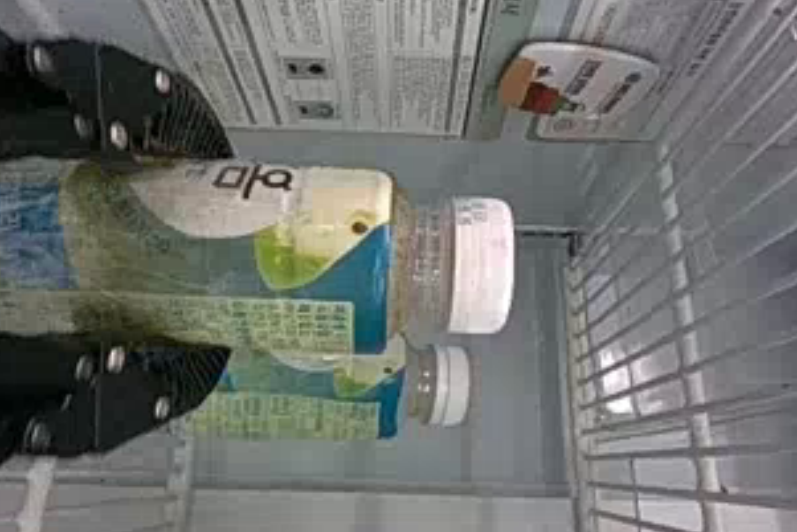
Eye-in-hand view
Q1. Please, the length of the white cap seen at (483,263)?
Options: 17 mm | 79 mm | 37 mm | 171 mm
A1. 37 mm

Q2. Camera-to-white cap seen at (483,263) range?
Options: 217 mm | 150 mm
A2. 150 mm

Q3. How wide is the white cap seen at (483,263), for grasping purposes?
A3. 15 mm

